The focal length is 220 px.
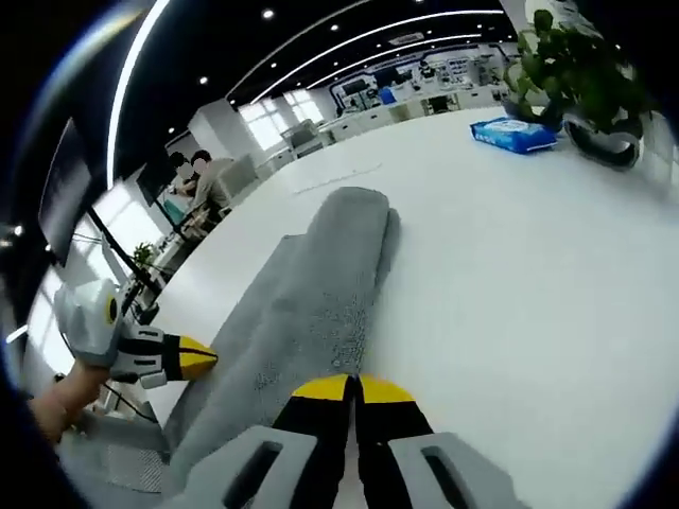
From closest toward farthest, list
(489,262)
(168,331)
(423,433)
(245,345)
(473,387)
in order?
(423,433) < (473,387) < (489,262) < (245,345) < (168,331)

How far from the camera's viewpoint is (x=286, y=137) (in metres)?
2.335

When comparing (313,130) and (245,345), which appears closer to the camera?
(245,345)

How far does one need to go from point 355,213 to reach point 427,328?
0.124 m

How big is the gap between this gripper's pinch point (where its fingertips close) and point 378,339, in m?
0.031

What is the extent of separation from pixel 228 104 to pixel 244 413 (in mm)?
4614

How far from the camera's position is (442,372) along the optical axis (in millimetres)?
118

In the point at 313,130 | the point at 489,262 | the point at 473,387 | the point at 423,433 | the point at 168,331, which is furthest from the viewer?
the point at 313,130

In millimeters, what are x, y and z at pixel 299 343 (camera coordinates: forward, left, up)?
(134, 31, -46)

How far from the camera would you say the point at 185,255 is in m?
1.608

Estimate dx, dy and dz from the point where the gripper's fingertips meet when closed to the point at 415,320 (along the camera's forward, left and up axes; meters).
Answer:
(0.027, -0.037, 0.018)

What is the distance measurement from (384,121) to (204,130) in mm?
2968

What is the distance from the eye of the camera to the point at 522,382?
0.087 m

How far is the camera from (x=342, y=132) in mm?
2360

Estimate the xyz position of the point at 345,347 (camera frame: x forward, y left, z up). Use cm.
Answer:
(12.7, 0.2, -4.6)

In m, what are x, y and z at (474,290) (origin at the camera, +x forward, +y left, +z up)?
(0.148, -0.094, -0.015)

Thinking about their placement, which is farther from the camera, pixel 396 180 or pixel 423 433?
pixel 396 180

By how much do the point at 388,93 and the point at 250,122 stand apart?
10.962 feet

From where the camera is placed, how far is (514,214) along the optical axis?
0.590 feet

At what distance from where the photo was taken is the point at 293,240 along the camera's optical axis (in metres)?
0.313

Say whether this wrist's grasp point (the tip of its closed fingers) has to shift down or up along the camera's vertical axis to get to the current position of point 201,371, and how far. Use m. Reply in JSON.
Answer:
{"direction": "down", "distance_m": 0.056}

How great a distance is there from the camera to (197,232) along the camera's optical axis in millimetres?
1709

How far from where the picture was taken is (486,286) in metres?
0.145

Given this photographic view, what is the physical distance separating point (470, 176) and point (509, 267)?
0.184 metres

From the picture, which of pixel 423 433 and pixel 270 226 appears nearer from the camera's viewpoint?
pixel 423 433

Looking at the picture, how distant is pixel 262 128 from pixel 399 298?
5.570m

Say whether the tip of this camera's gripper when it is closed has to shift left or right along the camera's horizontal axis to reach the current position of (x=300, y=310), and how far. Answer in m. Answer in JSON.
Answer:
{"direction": "left", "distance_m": 0.044}
